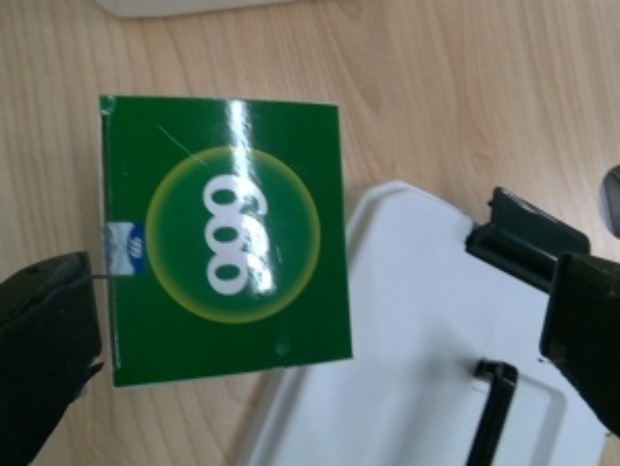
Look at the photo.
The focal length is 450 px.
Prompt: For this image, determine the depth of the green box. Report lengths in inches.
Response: Looks like 5.4 inches.

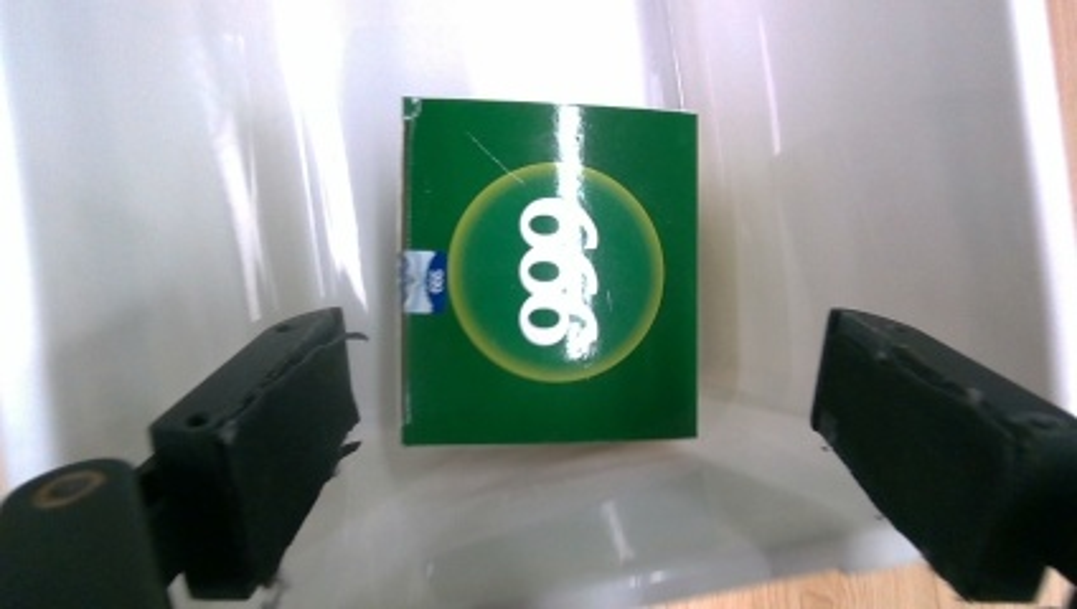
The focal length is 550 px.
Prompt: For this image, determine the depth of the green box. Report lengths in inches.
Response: Looks like 5.5 inches.

